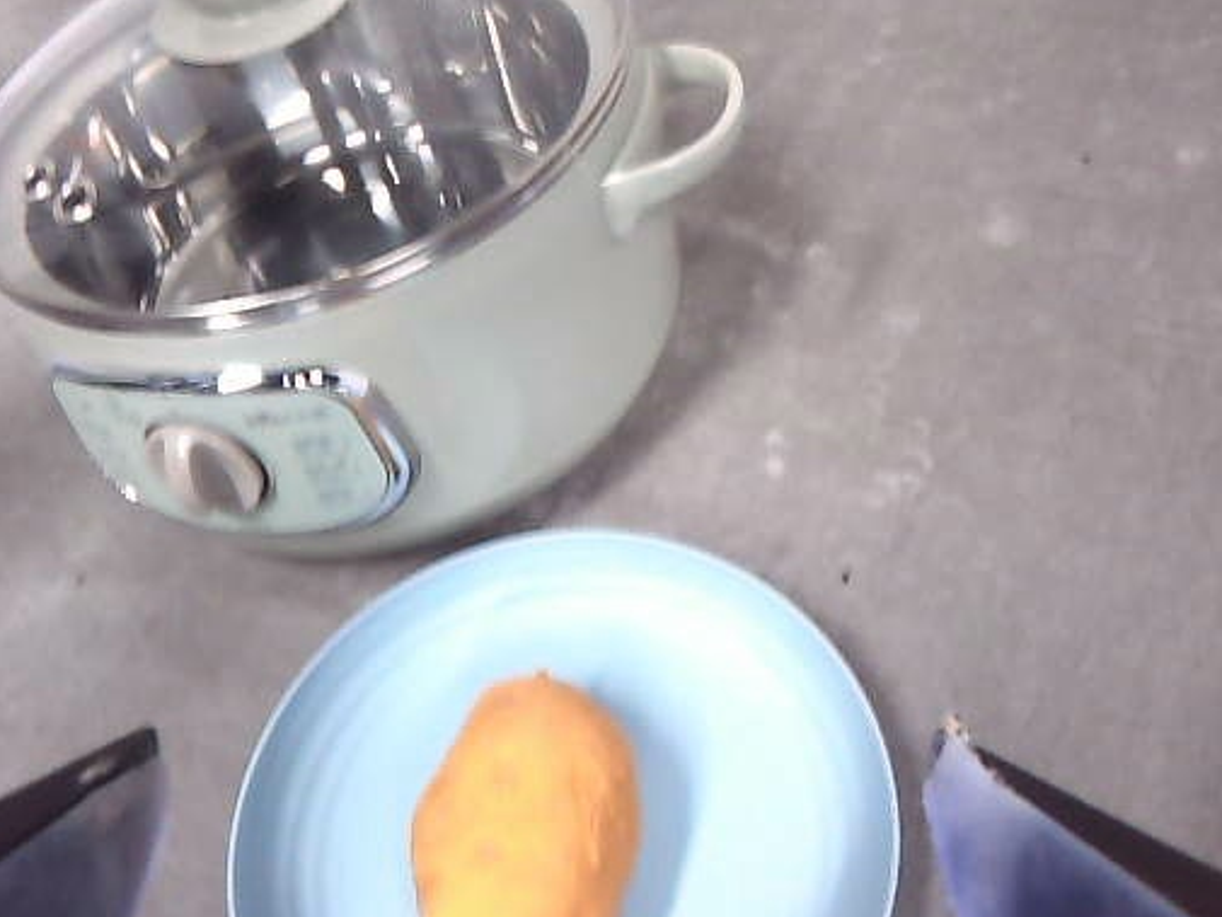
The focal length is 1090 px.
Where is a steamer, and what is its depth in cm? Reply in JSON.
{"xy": [487, 335], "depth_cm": 34.3}
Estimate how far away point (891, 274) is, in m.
0.463
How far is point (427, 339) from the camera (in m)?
0.332
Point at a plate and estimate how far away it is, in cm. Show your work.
Location: (775, 746)
Endpoints: (231, 829), (898, 829)
Span in the image = 898 - 231 = 667 px
True span ≈ 20.3 cm
Distance from the camera = focal length · true span / span in the image = 1090 · 20.3 / 667 = 33.2 cm
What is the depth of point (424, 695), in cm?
38.1
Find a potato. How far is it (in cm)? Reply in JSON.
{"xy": [526, 828], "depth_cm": 29.4}
